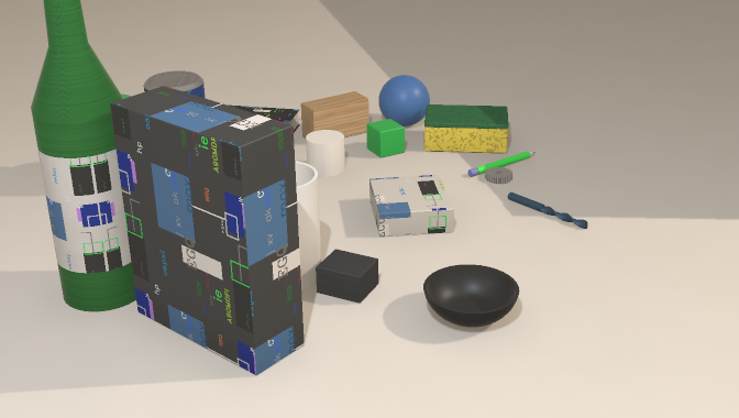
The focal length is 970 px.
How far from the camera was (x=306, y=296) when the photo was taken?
0.890m

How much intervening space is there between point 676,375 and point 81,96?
52.9 cm

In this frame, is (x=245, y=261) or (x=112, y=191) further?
(x=112, y=191)

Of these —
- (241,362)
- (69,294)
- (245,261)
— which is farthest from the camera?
(69,294)

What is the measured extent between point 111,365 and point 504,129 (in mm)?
574

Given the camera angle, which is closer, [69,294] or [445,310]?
[445,310]

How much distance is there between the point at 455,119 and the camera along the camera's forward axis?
1184mm

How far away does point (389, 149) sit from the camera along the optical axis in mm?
1177

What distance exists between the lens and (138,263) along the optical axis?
84.0cm

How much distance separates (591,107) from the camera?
1324 millimetres

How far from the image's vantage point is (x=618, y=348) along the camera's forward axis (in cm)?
81.0

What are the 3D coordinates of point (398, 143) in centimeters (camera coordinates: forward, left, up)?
(118.0, -3.5, 8.0)

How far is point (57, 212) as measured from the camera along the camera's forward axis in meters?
0.834

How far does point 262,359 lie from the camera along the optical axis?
0.780 m

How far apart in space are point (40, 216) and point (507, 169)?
20.62 inches

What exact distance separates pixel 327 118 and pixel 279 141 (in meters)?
0.491

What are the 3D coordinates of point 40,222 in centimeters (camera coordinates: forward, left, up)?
(103.3, 35.2, -1.5)
